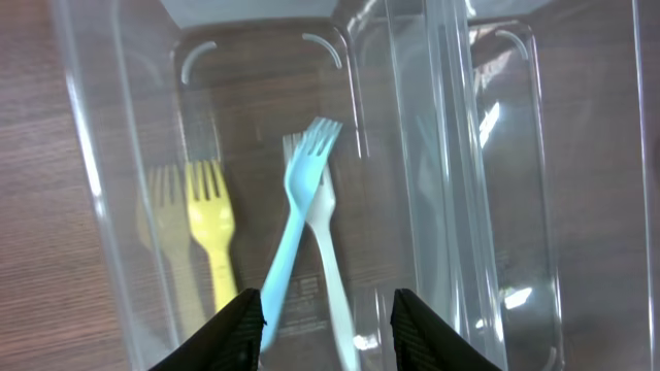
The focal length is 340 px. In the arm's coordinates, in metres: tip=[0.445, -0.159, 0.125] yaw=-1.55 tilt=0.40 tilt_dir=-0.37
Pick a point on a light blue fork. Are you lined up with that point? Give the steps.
Light blue fork: at (305, 165)
Spot straight below the gripper: (297, 220)
Offset right in the picture ≈ 0.006 m
Offset up in the picture ≈ 0.037 m
Picture right, in the arm's axes = (cos(yaw), sin(yaw)) = (cos(-1.55), sin(-1.55)) = (0.021, -1.000)
Picture up, in the arm's axes = (-sin(yaw), cos(yaw)) = (1.000, 0.021)
Move = offset right · picture right + offset up · picture up = 0.006 · (0.021, -1.000) + 0.037 · (1.000, 0.021) = (0.037, -0.005) m
New position = tip + move = (0.445, -0.159) + (0.037, -0.005) = (0.482, -0.164) m
Distance to move = √(0.037² + (-0.005)²) = 0.037 m
Lined up (within 0.02 m)? 0.037 ≥ 0.02, so no
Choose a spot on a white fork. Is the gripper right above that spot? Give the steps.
White fork: at (322, 209)
Spot straight below the gripper: (297, 220)
Offset right in the picture ≈ 0.017 m
Offset up in the picture ≈ 0.007 m
Picture right, in the arm's axes = (cos(yaw), sin(yaw)) = (cos(-1.55), sin(-1.55)) = (0.021, -1.000)
Picture up, in the arm's axes = (-sin(yaw), cos(yaw)) = (1.000, 0.021)
Move = offset right · picture right + offset up · picture up = 0.017 · (0.021, -1.000) + 0.007 · (1.000, 0.021) = (0.007, -0.017) m
New position = tip + move = (0.445, -0.159) + (0.007, -0.017) = (0.452, -0.176) m
Distance to move = √(0.007² + (-0.017)²) = 0.018 m
Lined up (within 0.02 m)? 0.018 < 0.02, so yes
